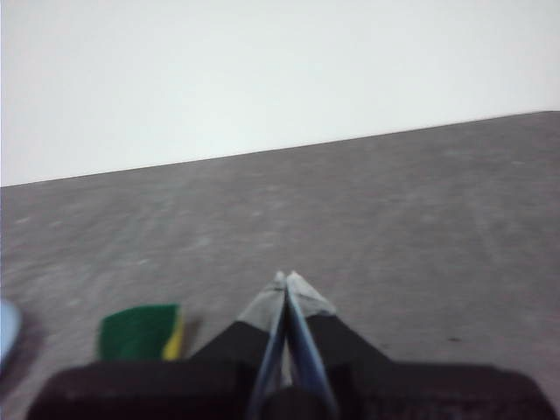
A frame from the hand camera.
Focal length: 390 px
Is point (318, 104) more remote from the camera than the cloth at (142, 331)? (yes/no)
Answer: Yes.
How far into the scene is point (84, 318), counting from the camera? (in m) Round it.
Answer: 0.40
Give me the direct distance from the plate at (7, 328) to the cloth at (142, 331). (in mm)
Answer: 160
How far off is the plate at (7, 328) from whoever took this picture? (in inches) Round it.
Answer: 15
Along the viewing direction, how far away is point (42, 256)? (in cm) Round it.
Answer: 53
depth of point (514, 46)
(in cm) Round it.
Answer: 70
